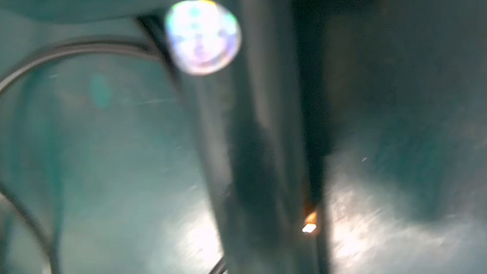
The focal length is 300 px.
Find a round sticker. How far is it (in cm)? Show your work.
Position in the image: (203, 29)
Endpoints: (169, 44), (239, 26)
Size in pixels = √((239 - 169)² + (44 - 26)²) = 72 px
True size ≈ 2.0 cm
Depth = focal length · true size / size in pixels = 300 · 2.0 / 72 = 8.3 cm
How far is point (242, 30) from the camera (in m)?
0.077
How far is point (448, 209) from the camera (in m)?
0.118
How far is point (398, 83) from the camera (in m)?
0.111
